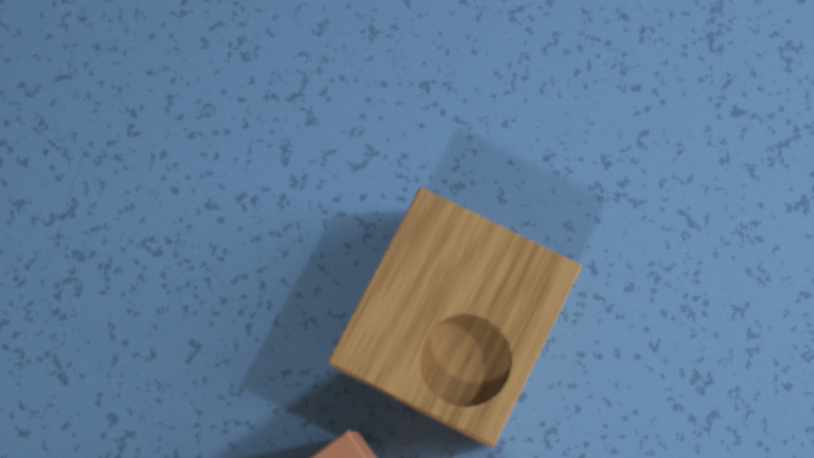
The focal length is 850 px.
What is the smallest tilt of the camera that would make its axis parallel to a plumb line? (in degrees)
15
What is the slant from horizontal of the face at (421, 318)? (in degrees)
1
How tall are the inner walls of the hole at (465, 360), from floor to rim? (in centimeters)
0.9
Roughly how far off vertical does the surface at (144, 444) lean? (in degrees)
90
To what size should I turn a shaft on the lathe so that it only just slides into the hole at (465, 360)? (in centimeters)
3.3
